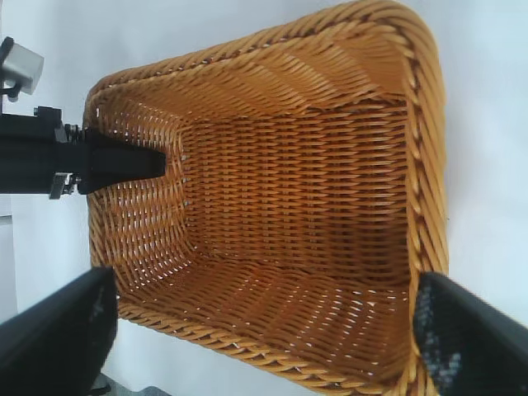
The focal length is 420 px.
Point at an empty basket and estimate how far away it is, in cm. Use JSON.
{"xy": [248, 50], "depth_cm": 23.3}
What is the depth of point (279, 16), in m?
0.319
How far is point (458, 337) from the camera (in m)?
0.099
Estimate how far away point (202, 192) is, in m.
0.372
